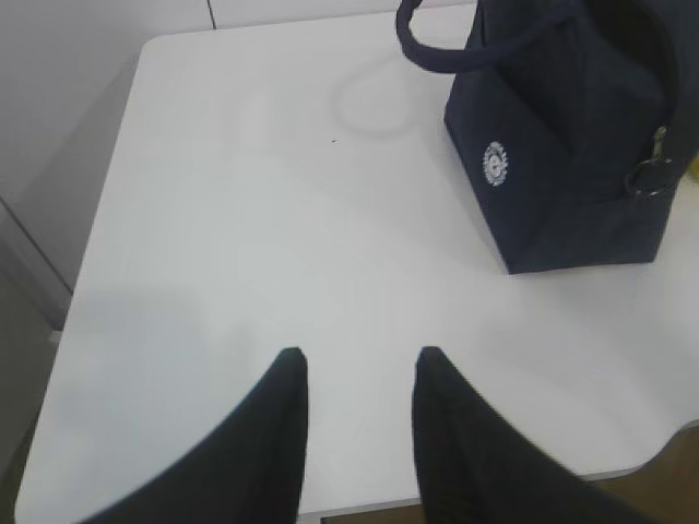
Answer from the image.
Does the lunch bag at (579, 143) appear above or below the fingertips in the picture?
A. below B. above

B

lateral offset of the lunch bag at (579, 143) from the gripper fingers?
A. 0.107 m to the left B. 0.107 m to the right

B

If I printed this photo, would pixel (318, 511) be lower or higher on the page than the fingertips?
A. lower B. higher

A

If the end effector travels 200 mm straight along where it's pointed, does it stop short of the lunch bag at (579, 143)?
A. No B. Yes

A

